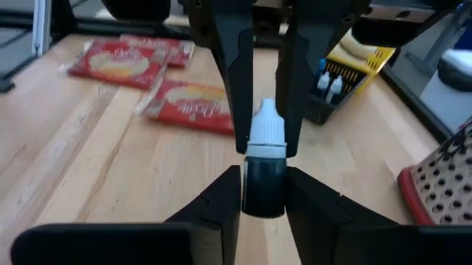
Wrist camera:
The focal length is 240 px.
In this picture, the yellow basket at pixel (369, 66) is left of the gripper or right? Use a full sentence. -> In this image, the yellow basket at pixel (369, 66) sits on the gripper's right.
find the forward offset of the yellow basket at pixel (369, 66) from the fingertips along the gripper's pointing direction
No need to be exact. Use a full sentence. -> Along the gripper's pointing direction, the yellow basket at pixel (369, 66) lies ahead of the fingertips by 37 centimeters.
